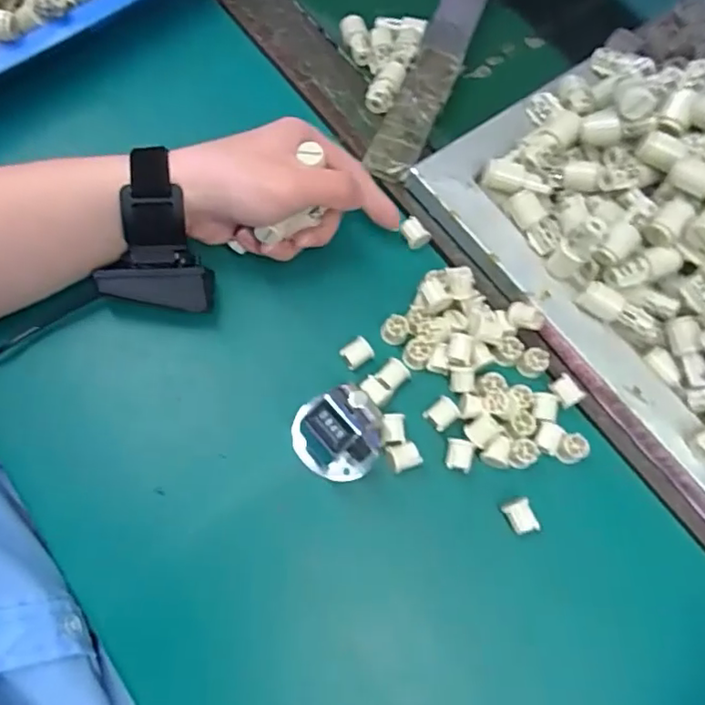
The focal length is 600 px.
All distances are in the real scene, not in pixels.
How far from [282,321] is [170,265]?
3.14 inches

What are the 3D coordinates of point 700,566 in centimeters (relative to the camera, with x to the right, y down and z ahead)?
(20.0, 12.2, 36.5)

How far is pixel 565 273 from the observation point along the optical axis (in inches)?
15.35

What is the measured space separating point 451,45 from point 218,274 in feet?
0.841

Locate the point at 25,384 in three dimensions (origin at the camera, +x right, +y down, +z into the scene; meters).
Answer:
(-0.206, 0.020, 0.371)

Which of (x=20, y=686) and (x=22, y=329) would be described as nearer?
(x=20, y=686)

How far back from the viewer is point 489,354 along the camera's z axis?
387mm

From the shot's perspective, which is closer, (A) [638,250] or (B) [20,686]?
(B) [20,686]

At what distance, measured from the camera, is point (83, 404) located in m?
0.372

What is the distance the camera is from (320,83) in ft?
1.485

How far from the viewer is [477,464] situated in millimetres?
372

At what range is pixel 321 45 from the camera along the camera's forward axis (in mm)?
472

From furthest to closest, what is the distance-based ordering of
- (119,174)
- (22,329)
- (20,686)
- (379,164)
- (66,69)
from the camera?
(66,69)
(379,164)
(22,329)
(119,174)
(20,686)

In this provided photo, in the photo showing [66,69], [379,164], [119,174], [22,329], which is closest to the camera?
[119,174]

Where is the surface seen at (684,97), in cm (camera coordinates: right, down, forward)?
(20.2, -15.6, 37.6)

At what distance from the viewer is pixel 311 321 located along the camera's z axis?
393 mm

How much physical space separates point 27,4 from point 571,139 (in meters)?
0.379

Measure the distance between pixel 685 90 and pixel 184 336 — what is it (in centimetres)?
34.8

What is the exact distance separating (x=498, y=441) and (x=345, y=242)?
0.160 metres

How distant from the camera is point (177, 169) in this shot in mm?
333

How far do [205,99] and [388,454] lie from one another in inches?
13.61

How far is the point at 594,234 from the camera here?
14.17 inches

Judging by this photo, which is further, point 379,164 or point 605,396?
point 379,164
